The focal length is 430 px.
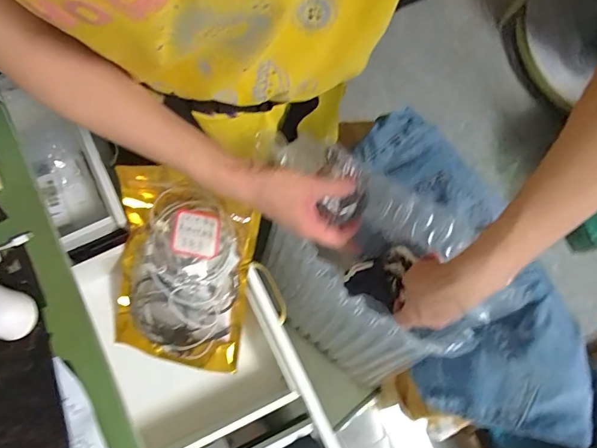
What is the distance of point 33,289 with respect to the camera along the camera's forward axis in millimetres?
531

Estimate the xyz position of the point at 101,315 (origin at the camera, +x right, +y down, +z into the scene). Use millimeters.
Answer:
(-304, 140, 630)

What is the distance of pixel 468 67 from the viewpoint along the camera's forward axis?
1638mm

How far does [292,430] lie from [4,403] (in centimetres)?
36.7

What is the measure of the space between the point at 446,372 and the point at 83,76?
0.527 metres

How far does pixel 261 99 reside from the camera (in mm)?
371

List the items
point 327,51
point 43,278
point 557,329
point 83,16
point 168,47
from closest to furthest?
point 83,16 → point 168,47 → point 327,51 → point 557,329 → point 43,278

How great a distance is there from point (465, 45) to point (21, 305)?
5.377ft

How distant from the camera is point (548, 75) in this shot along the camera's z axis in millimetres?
1530

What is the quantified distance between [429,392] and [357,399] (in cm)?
24.4

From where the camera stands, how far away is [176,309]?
584mm

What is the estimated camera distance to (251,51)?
0.302 m

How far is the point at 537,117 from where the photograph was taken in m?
1.552

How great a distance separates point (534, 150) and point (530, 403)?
1.264 m

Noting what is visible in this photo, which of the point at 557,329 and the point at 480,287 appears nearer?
the point at 480,287

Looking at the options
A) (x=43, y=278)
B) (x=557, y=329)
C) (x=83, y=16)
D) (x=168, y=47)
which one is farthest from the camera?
(x=43, y=278)

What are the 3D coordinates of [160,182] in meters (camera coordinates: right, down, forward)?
(-0.180, -0.052, 0.545)

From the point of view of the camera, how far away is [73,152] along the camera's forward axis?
68.1cm

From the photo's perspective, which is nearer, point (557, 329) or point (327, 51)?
point (327, 51)

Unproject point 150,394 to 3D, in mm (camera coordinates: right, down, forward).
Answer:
(-228, 260, 628)

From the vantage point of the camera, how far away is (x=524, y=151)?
61.52 inches

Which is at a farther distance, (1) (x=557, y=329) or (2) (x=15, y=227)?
(2) (x=15, y=227)

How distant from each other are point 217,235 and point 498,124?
1347 millimetres
